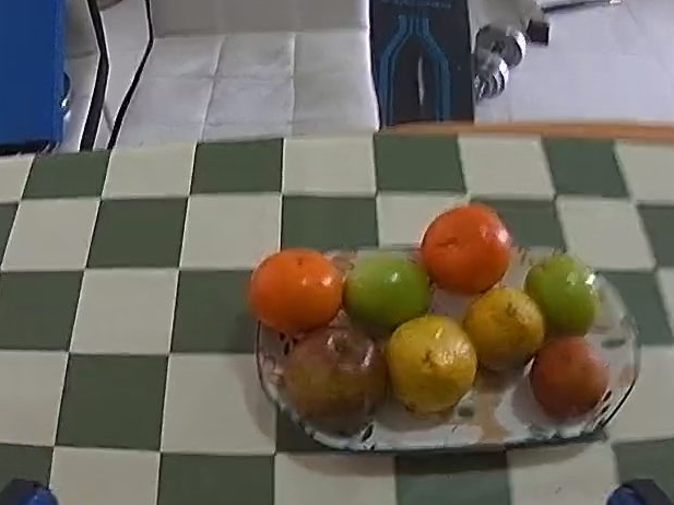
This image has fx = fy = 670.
### Which side edge, right or left, could the green apple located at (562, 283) reach with the shorter sideways trip?
Right.

### To correct an aim that landed on the orange located at (295, 289) when the green apple was the target, which way in the image should it move, right or left?
Right.

### If a marble started at the patterned fruit plate located at (495, 417) and rolled straight toward the right edge of the photo, would it cross the photo's centre line?
No.

